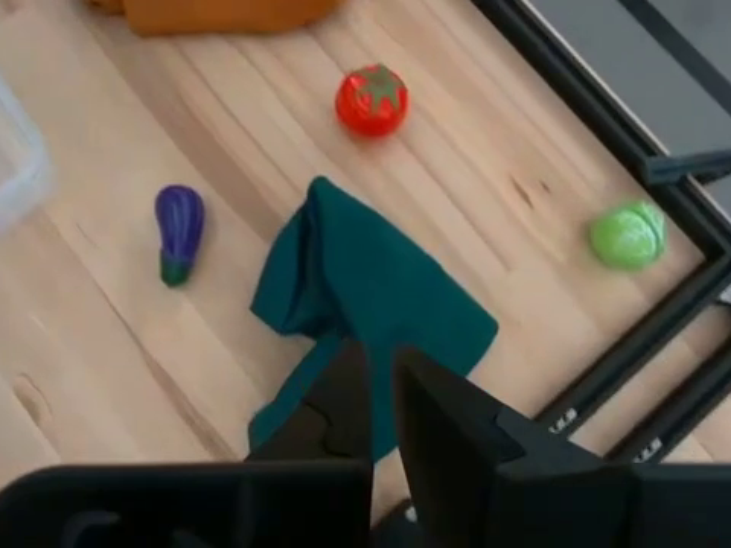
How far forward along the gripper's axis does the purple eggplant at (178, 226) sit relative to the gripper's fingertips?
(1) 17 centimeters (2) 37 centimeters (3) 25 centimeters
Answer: (3) 25 centimeters
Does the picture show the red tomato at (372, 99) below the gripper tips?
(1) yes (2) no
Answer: (2) no
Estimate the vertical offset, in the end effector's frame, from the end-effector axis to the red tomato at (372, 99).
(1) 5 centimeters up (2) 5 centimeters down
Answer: (1) 5 centimeters up
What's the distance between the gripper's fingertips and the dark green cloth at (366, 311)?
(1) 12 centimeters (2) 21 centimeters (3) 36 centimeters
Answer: (2) 21 centimeters
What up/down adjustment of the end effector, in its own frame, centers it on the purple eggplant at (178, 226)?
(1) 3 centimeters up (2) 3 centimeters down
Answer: (2) 3 centimeters down
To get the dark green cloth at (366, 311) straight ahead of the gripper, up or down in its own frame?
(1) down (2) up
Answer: (1) down
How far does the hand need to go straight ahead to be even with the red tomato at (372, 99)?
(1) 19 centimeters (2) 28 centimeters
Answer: (2) 28 centimeters
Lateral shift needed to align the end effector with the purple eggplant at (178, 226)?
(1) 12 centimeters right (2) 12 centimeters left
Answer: (2) 12 centimeters left
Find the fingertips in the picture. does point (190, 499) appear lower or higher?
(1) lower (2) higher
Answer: (1) lower
